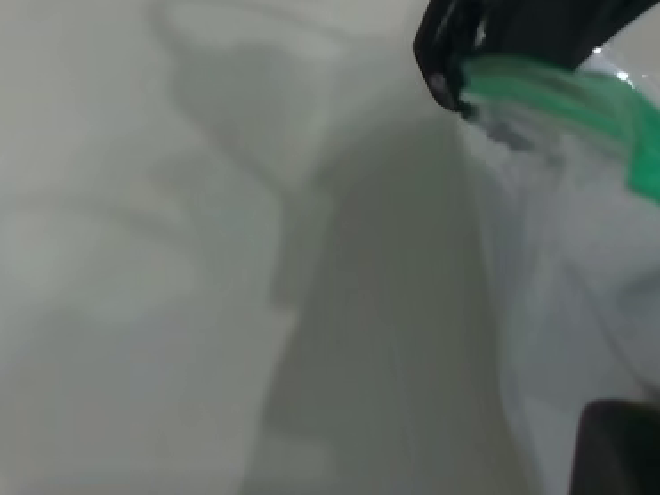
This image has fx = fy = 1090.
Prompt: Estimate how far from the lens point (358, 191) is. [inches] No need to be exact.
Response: 11 in

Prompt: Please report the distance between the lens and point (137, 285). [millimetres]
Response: 259 mm

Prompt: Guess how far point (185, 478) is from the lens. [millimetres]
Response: 225 mm

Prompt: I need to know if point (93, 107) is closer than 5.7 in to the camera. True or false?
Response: false

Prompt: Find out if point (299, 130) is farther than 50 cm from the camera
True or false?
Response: false

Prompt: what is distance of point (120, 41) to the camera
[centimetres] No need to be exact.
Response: 32 cm

